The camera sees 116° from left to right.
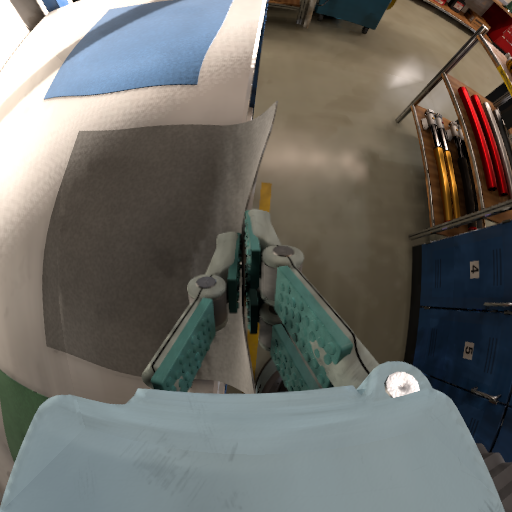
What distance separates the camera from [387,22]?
151.3cm

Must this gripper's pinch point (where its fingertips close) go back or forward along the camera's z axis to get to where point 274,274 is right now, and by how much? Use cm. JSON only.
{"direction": "back", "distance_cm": 4.5}

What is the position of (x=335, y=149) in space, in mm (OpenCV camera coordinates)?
(427, -572, 1230)

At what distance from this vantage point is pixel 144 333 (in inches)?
6.49

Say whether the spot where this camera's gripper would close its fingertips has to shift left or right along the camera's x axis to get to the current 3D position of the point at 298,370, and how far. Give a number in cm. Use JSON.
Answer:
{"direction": "right", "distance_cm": 2.0}

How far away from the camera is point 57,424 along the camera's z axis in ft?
0.084

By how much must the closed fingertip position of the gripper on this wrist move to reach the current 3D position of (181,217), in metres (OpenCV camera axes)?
(-0.048, -0.030, 0.047)

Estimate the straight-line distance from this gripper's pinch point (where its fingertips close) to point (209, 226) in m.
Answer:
0.058

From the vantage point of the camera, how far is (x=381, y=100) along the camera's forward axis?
131.7cm

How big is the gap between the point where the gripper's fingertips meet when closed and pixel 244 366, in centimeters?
6.5

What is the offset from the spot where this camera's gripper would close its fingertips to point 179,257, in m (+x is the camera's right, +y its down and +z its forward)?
(-0.047, -0.001, 0.043)

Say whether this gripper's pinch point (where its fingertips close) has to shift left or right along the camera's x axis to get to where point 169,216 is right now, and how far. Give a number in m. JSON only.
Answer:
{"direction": "left", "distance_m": 0.057}

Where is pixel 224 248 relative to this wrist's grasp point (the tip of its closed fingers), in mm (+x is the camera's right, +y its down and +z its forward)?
(-8, -6, -10)

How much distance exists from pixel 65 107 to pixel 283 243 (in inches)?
40.25

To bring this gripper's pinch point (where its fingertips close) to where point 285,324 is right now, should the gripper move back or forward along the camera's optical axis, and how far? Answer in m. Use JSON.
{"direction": "back", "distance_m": 0.050}

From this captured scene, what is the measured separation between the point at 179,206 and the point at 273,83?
147.4 centimetres

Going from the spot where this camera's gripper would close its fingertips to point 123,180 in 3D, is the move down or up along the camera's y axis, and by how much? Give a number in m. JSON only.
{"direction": "up", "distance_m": 0.063}

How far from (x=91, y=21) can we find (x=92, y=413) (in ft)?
1.547

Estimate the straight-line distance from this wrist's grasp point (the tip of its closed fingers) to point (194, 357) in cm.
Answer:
6.5

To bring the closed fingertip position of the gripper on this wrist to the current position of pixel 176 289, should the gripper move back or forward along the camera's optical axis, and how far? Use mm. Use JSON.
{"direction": "forward", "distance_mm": 40}
